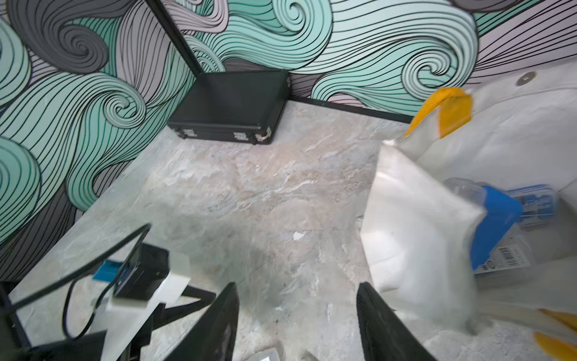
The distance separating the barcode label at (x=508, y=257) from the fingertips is 30.6 centimeters.
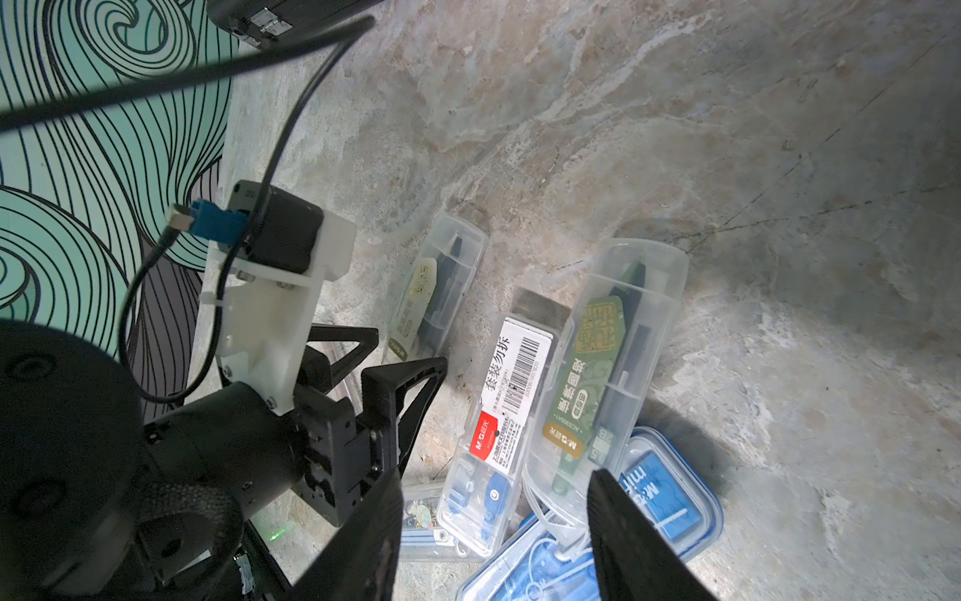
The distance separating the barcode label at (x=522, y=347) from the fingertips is 10.3 centimeters.
